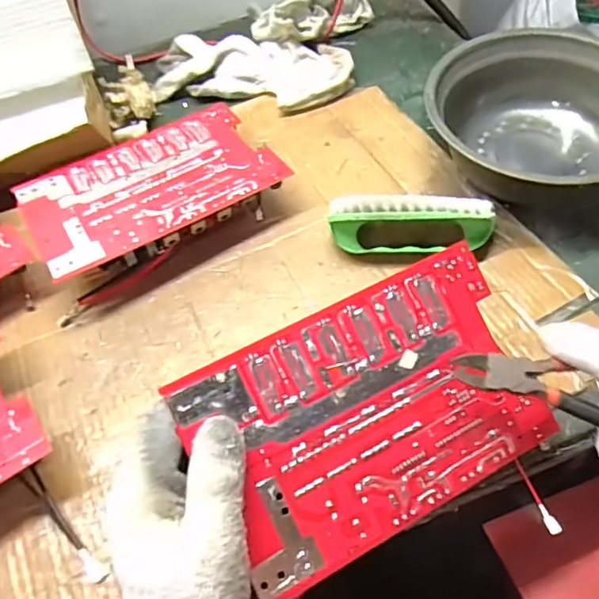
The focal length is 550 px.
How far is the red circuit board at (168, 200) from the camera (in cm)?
46.5
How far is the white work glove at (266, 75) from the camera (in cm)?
56.5
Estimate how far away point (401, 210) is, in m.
0.398
